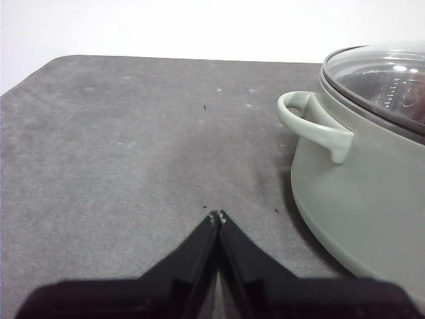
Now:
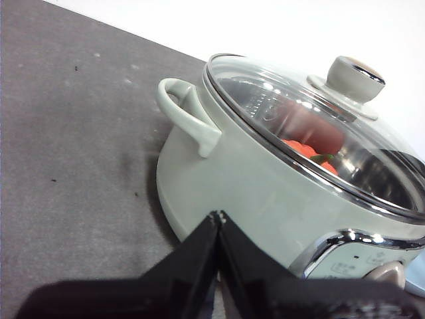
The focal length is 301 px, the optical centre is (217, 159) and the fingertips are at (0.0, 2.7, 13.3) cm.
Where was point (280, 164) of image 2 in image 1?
out of view
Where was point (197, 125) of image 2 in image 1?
[324, 132]
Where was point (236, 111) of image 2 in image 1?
[366, 107]
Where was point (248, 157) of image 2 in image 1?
[391, 154]
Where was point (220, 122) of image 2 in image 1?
[350, 123]
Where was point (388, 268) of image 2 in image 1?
out of view
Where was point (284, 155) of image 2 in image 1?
out of view
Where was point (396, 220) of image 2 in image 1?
out of view
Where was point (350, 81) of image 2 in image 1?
out of view
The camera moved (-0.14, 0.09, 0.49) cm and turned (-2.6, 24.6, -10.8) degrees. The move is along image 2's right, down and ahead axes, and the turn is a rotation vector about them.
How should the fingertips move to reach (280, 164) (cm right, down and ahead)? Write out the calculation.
In image 1: out of view, so can't triangulate
Depth ~ 18.7 cm
Right of the camera = (x - centre x) * depth / focal length = (280 - 217) * 18.7 / 301 = 3.9 cm
Down from the camera = (y - centre y) * depth / focal length = (164 - 159) * 18.7 / 301 = 0.3 cm
Offset = (right, down, depth) - fingertips = (3.9, 0.3, 18.7) - (0.0, 2.7, 13.3) = (3.9, -2.4, 5.4) cm
If I closed now, would that point be between the fingertips? no
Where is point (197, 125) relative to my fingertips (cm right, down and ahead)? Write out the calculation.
In image 1: (324, 132)
Lens distortion: small
Corrected for the turn = (324, 132) rotated by (2.6, -24.6, 10.8) degrees = (196, 128)
Shift in y = 128 - 125 = 3 px, too small to triangulate
Depth ~ 20.5 cm
Right of the camera = (x - centre x) * depth / focal length = (197 - 217) * 20.5 / 301 = -1.4 cm
Down from the camera = (y - centre y) * depth / focal length = (125 - 159) * 20.5 / 301 = -2.3 cm
Offset = (right, down, depth) - fingertips = (-1.4, -2.3, 20.5) - (0.0, 2.7, 13.3) = (-1.4, -5.0, 7.2) cm
If I closed now, would that point be between the fingertips? no
